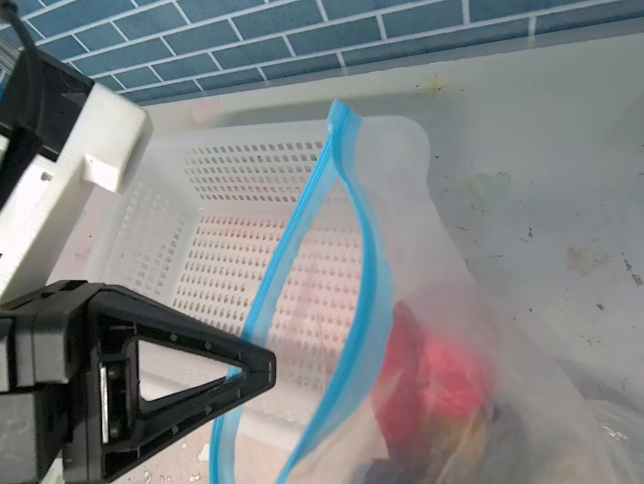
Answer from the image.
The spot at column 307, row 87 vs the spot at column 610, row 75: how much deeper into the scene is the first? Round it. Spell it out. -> five inches
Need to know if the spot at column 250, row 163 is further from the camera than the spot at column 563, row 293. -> yes
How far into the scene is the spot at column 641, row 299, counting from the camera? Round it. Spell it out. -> fourteen inches
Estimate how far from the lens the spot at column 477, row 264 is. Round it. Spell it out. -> sixteen inches
